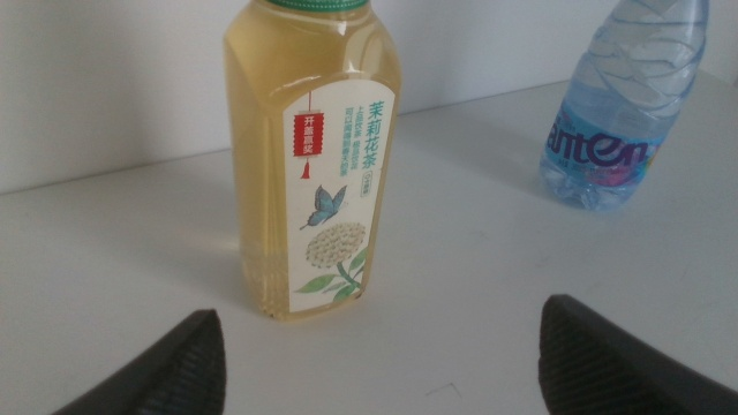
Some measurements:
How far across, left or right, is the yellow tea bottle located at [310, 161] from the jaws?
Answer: Left 2.5 cm.
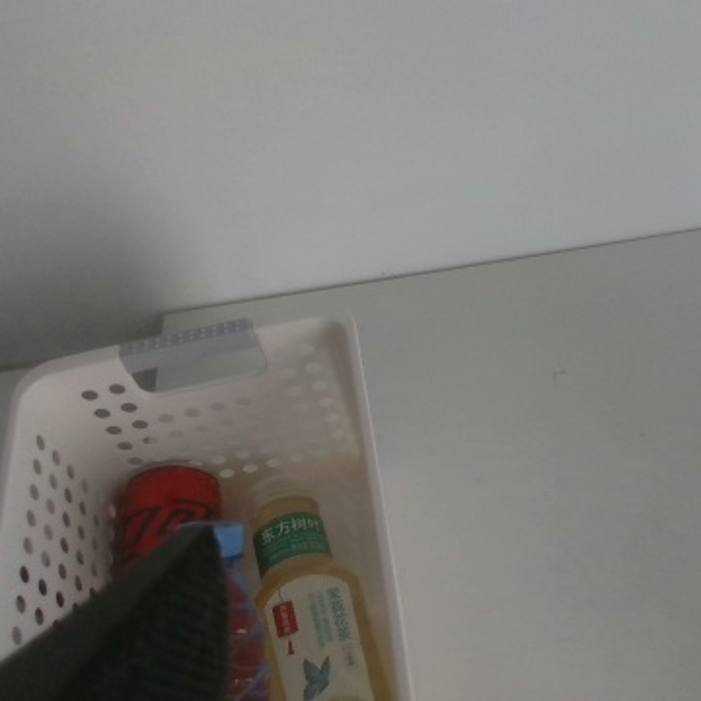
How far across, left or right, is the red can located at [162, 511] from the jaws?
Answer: Left 18.2 cm.
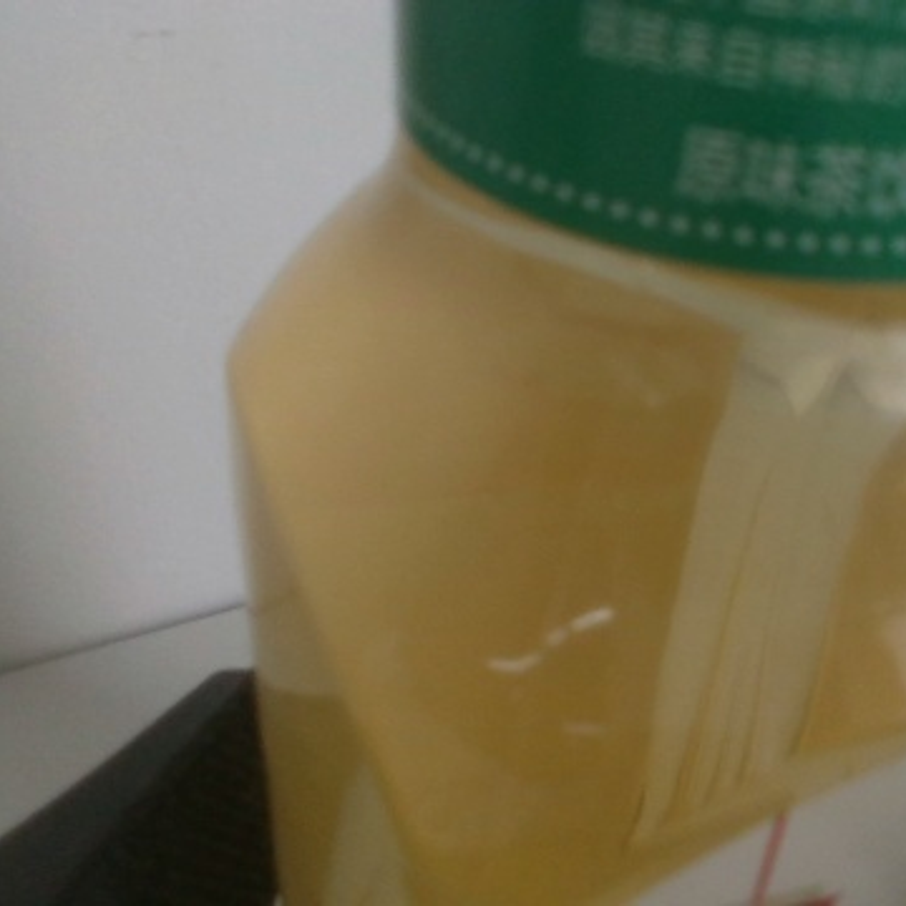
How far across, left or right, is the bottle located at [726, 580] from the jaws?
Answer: Right 2.4 cm.
